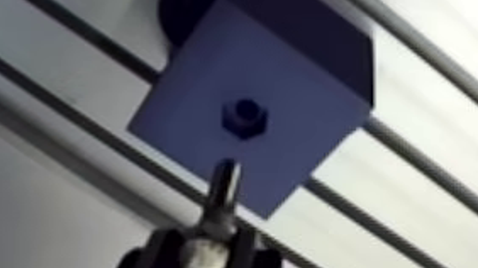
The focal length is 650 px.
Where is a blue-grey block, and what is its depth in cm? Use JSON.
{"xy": [272, 51], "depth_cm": 24.3}
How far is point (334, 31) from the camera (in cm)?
28.2
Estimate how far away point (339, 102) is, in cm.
25.4
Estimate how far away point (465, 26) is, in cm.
30.3
